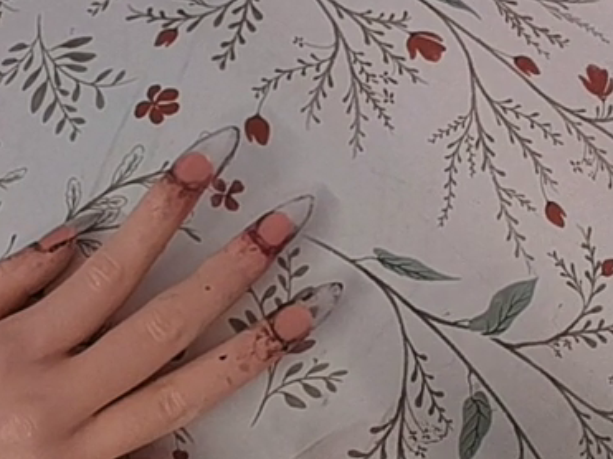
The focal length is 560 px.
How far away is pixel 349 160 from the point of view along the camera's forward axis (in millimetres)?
194

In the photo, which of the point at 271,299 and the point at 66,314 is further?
the point at 271,299

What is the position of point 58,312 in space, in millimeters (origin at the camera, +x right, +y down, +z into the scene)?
(-71, 24, 150)

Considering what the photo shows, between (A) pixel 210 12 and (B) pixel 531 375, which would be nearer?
(B) pixel 531 375

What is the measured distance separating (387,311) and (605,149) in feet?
0.35

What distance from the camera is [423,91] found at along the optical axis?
0.20 metres

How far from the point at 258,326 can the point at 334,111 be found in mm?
84

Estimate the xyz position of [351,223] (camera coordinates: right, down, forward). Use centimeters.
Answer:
(1.5, -0.2, 18.7)

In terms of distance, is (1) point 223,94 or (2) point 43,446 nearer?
(2) point 43,446

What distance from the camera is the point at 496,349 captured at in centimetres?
17.4

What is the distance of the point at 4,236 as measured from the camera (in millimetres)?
184

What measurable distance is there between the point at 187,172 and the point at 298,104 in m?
0.06

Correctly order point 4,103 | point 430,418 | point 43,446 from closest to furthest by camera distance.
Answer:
point 43,446 → point 430,418 → point 4,103

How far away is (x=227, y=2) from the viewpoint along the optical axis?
215mm

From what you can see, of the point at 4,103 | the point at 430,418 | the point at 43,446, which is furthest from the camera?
the point at 4,103

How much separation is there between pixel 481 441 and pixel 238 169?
0.400 ft

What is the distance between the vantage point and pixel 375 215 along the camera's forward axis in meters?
0.19

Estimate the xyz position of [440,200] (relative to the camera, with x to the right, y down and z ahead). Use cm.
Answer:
(4.6, -1.0, 19.0)

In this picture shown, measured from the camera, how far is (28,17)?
21.5 cm

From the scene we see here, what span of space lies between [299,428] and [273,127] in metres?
0.10

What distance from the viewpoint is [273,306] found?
17.8 centimetres

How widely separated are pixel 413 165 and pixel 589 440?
112 mm

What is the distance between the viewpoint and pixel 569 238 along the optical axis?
186 millimetres
